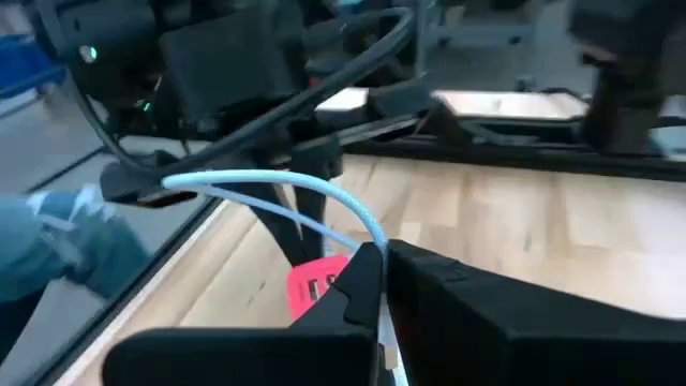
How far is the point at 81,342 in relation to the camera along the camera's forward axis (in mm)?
244

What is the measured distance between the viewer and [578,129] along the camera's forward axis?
13.34 inches

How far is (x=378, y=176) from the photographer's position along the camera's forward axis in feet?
1.185

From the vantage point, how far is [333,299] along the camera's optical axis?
6.7cm

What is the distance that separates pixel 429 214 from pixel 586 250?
11.9 centimetres

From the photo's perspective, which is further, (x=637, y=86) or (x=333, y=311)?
(x=637, y=86)

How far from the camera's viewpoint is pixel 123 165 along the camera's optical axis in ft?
0.604

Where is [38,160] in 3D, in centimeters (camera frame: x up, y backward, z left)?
(21.0, -213.2, 189.2)

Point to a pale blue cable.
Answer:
(283, 176)

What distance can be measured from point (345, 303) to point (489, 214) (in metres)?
0.264

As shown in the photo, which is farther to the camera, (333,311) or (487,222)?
(487,222)

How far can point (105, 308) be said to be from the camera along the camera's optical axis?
0.267m

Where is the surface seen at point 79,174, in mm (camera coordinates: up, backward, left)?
(113, -1939, 1485)

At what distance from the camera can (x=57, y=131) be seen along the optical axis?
246.7cm

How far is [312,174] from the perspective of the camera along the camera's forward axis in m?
0.186

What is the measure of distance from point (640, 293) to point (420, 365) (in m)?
0.239

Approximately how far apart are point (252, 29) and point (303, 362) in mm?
134

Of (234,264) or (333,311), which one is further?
(234,264)
